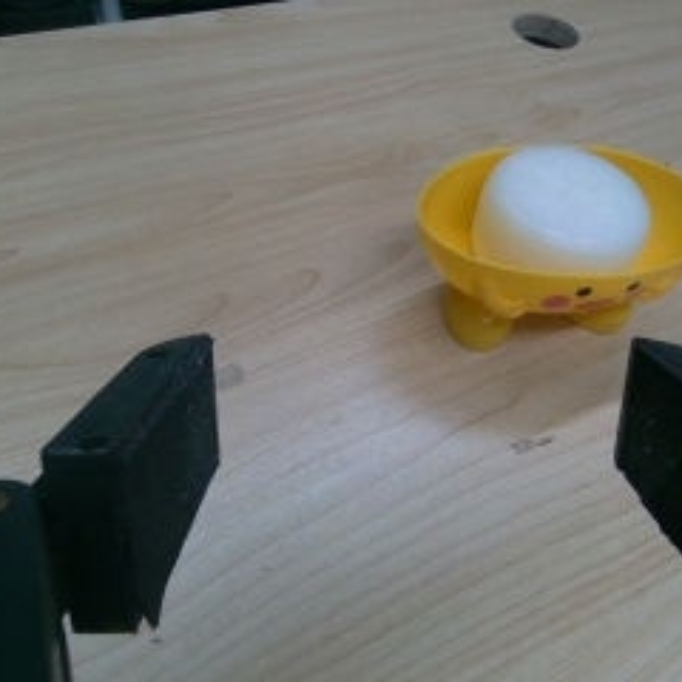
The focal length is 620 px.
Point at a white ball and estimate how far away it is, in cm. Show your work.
Location: (564, 211)
Opposite edges: (478, 208), (649, 208)
Apparent span = 649 - 478 = 171 px
Actual span ~ 6.5 cm
Depth = focal length * actual span / apparent span = 620 * 6.5 / 171 = 23.6 cm
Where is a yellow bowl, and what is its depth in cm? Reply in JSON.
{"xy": [498, 291], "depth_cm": 22.8}
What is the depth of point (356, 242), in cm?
29.6
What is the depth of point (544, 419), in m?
0.250
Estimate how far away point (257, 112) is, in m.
0.348
